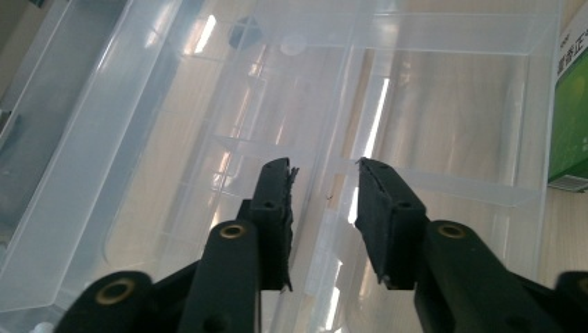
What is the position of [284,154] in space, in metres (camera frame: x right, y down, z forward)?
(-0.010, -0.012, 0.314)

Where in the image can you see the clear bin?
[387,97]

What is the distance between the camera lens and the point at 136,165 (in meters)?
0.369

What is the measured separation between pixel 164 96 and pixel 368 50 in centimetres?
26.0

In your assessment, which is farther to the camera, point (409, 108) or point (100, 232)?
point (100, 232)

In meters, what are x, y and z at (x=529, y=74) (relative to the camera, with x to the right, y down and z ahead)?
(0.209, -0.082, 0.266)

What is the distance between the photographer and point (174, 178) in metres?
0.347

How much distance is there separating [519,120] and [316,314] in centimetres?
24.3

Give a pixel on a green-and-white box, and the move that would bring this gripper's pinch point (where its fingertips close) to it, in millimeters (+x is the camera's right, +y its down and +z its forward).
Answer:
[570,118], offset (192, -42, 104)

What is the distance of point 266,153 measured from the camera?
12.63 inches

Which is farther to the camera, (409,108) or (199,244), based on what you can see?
(199,244)

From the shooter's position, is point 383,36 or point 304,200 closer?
point 304,200

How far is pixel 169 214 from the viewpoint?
1.098 feet

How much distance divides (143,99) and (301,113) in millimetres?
225

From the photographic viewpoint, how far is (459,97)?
0.278 metres

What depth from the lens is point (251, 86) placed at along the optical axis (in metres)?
0.353

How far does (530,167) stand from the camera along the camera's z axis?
0.245m

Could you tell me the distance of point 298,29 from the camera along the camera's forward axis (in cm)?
35.7

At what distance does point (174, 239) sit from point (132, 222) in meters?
0.063
